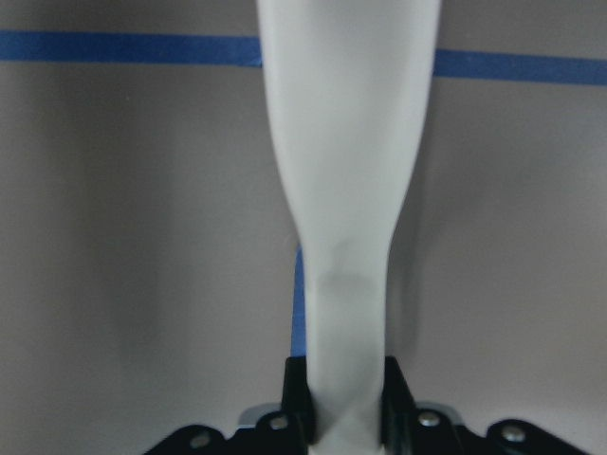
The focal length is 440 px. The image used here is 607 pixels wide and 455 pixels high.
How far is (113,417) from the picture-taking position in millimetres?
238

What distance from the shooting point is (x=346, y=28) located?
0.123 meters

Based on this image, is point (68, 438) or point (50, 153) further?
point (68, 438)

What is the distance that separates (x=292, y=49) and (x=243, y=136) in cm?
5.5

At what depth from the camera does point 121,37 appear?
159mm

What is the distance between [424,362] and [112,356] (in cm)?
16.3

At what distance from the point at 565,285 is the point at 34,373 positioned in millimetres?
274

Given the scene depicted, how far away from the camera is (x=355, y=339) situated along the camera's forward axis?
0.136 meters

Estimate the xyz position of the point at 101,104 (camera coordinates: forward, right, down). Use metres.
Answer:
(0.168, -0.078, -0.048)

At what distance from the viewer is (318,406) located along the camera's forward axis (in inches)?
5.37

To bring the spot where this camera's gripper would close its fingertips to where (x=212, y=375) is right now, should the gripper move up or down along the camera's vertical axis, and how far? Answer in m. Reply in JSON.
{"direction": "down", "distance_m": 0.020}

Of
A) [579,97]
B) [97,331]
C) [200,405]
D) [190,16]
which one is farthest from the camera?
[200,405]

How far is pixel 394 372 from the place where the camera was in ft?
0.469

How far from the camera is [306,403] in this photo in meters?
0.125

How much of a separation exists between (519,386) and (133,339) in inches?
8.45

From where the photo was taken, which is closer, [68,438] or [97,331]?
[97,331]

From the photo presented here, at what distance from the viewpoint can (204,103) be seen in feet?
0.562

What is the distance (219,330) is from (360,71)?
5.73 inches

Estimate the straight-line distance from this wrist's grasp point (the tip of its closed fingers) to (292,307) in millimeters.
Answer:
62

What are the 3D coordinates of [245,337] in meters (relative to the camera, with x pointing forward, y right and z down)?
(0.222, -0.031, 0.055)

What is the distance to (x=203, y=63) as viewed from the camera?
16.5 cm

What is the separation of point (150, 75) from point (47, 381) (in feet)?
0.542

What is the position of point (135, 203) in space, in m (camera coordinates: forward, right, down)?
(0.187, -0.072, -0.011)

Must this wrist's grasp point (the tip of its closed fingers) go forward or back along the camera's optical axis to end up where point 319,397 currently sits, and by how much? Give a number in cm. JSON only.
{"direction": "back", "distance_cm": 2.4}

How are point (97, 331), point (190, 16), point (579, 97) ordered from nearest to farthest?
point (190, 16), point (579, 97), point (97, 331)

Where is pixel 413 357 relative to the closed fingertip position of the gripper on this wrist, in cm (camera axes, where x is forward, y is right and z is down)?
(7.7, 4.5, 1.2)

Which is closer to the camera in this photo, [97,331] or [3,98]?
[3,98]
